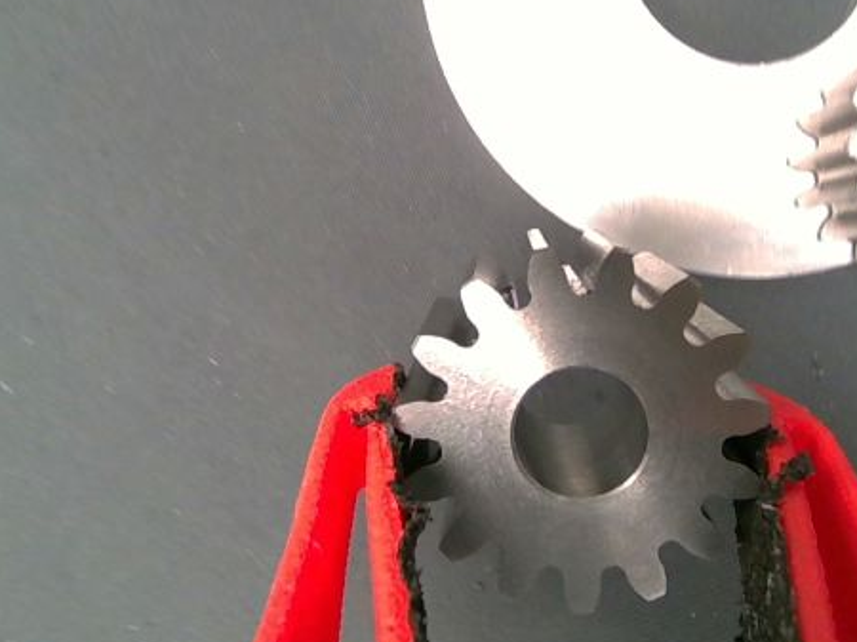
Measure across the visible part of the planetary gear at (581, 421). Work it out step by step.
Actual size ~ 3.8 cm
Edges: (499, 563), (671, 269)
Size in the image = sqrt((671 - 499)**2 + (563 - 269)**2) = 341 px
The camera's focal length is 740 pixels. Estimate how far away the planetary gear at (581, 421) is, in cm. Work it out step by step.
Depth = focal length * actual size / size in the image = 740 * 3.8 / 341 = 8.2 cm
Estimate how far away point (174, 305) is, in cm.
15.8
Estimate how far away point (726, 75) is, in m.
0.151
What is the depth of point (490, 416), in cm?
8.0
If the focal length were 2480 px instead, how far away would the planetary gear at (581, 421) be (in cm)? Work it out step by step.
Depth = focal length * actual size / size in the image = 2480 * 3.8 / 341 = 27.6 cm
